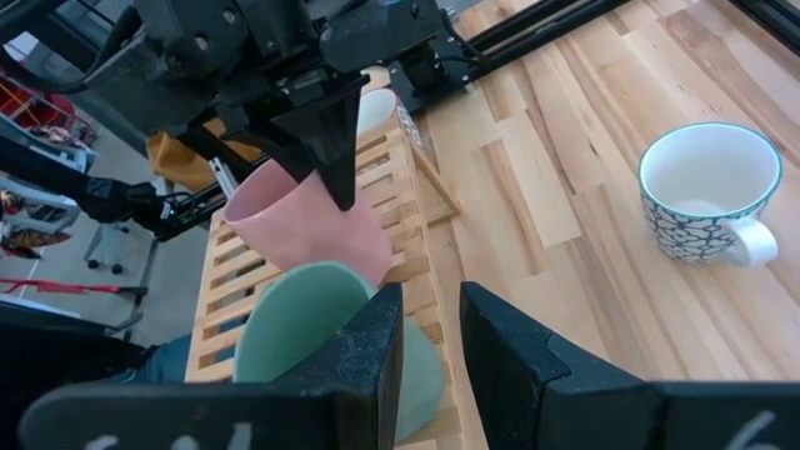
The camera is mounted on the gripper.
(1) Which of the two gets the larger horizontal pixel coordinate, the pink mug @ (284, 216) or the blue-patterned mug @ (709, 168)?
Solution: the blue-patterned mug
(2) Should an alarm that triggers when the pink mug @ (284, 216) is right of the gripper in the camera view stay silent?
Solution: yes
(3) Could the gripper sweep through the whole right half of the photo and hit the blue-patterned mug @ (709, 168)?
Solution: yes
